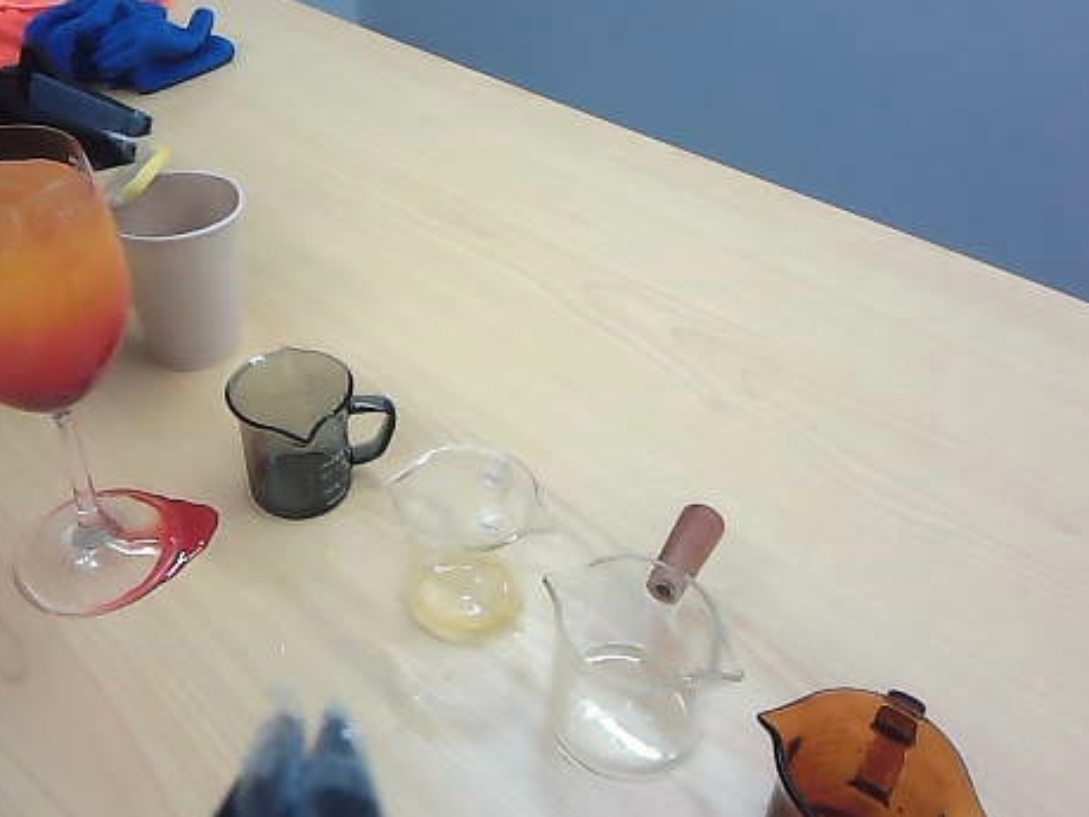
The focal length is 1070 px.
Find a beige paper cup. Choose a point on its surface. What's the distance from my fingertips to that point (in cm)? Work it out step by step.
Where the fingertips would meet: pixel (312, 733), depth ≈ 9.6 cm
Beige paper cup: pixel (176, 228), depth ≈ 60.8 cm
Ahead = object depth − fingertip depth = 60.8 − 9.6 = 51.2 cm
Right of the fingertips ≈ -12.5 cm
Down from the fingertips ≈ -8.5 cm
Distance = √(ahead² + right² + down²) = √(51.2² + (-12.5)² + (-8.5)²) = 53.4 cm
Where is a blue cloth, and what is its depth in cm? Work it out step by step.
Position in the image: (119, 39)
Opposite edges: (29, 24), (230, 57)
Apparent size = √((230 − 29)² + (57 − 24)²) = 204 px
Physical size ≈ 16.8 cm
Depth = focal length × physical size ÷ apparent size = 1070 × 16.8 ÷ 204 = 88.1 cm
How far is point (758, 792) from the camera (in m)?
0.399
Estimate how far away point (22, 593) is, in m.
0.482
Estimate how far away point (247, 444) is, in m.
0.502
